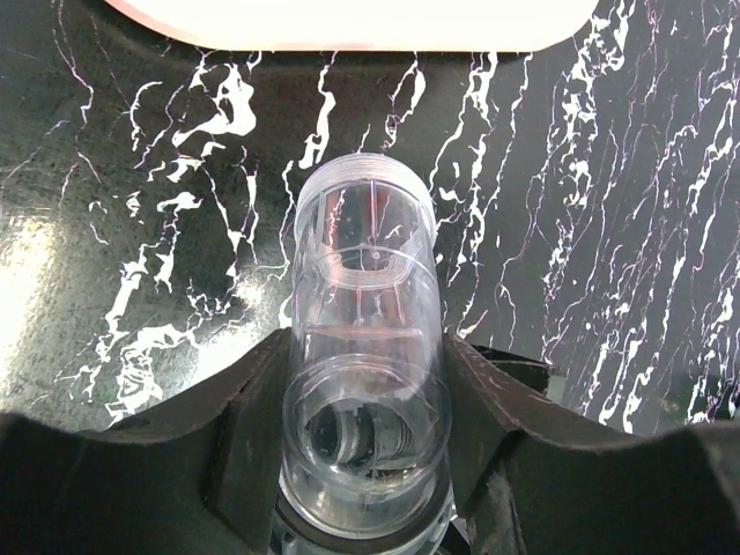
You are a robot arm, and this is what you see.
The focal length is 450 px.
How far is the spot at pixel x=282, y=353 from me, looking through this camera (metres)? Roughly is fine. 0.12
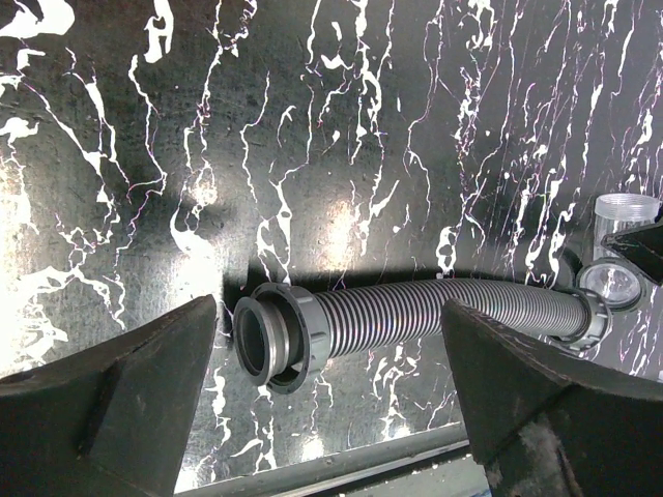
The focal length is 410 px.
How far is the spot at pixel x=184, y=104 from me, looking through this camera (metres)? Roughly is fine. 0.23
